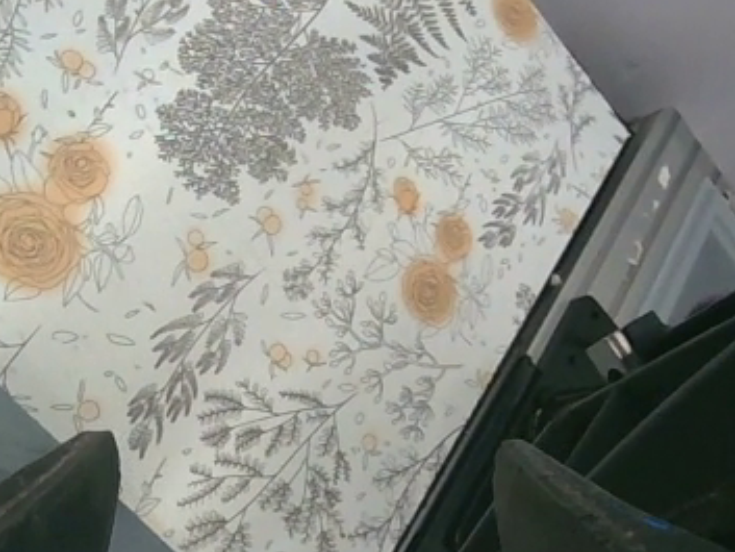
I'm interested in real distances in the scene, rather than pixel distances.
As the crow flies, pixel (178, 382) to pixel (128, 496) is 5.7 centimeters.
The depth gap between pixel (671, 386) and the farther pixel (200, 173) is 23.6 centimeters.
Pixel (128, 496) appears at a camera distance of 34.2 centimeters.
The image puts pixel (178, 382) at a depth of 36.8 centimeters.
